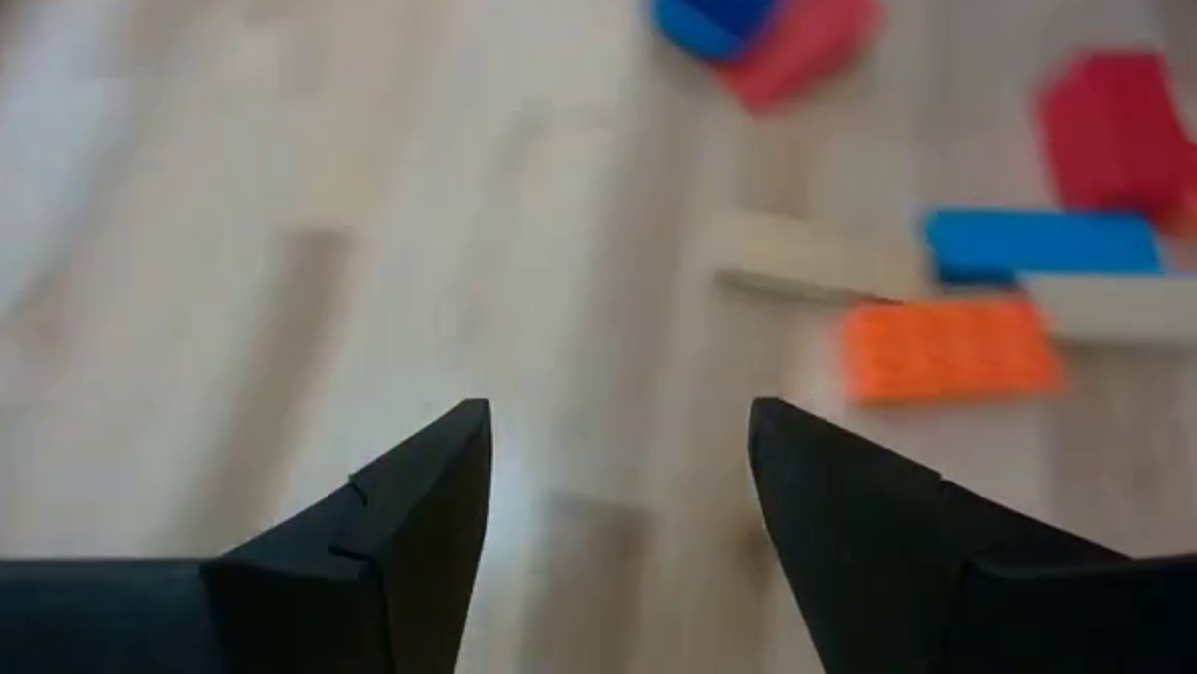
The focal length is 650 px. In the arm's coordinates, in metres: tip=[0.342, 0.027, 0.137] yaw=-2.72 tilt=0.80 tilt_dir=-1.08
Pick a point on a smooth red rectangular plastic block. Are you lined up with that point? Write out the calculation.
Smooth red rectangular plastic block: pixel (1119, 157)
Spot straight below the gripper: (615, 532)
Offset right in the image ≈ 0.181 m
Offset up in the image ≈ 0.118 m
Image right, in the arm's axes = (cos(yaw), sin(yaw)) = (cos(-2.72), sin(-2.72)) = (-0.912, -0.409)
Image up, in the arm's axes = (-sin(yaw), cos(yaw)) = (0.409, -0.912)
Move = offset right · image right + offset up · image up = 0.181 · (-0.912, -0.409) + 0.118 · (0.409, -0.912) = (-0.117, -0.182) m
Goal = tip + move = (0.342, 0.027) + (-0.117, -0.182) = (0.225, -0.155) m
Length of the move = √((-0.117)² + (-0.182)²) = 0.216 m
Lined up (within 0.02 m)? 0.216 ≥ 0.02, so no
